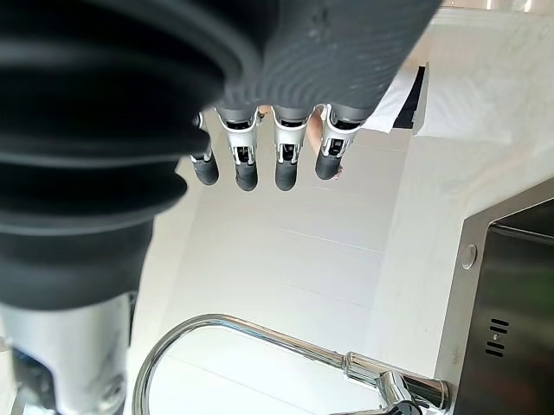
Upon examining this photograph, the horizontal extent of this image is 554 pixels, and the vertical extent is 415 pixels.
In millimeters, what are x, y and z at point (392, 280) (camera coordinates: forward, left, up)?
(761, -357, -166)

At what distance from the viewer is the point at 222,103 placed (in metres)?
0.102

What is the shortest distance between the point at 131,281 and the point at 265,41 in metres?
0.070

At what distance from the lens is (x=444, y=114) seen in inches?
25.24

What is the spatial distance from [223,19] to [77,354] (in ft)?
0.276

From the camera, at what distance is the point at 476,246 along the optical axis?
36.5 centimetres

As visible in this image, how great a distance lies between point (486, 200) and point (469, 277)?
0.346 ft

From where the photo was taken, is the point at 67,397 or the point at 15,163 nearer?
the point at 15,163

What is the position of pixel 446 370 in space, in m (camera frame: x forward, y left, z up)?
(0.363, -0.241, -0.198)

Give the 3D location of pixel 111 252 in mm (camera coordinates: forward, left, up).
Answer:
(59, 33, -7)

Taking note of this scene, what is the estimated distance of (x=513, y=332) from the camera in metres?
0.335

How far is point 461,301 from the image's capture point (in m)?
0.366

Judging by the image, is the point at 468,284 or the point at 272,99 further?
the point at 468,284

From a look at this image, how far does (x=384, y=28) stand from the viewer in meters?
0.073

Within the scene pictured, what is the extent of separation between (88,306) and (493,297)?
0.443 meters

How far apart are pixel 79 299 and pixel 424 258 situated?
0.605 meters

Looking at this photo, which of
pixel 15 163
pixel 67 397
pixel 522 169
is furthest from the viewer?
pixel 522 169

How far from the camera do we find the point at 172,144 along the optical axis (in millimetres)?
62

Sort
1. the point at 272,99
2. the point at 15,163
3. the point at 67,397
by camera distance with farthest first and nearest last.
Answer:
the point at 272,99
the point at 67,397
the point at 15,163

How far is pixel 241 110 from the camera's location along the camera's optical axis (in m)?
0.114

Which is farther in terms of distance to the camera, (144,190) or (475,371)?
(475,371)

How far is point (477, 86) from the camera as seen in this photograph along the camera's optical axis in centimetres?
49.1
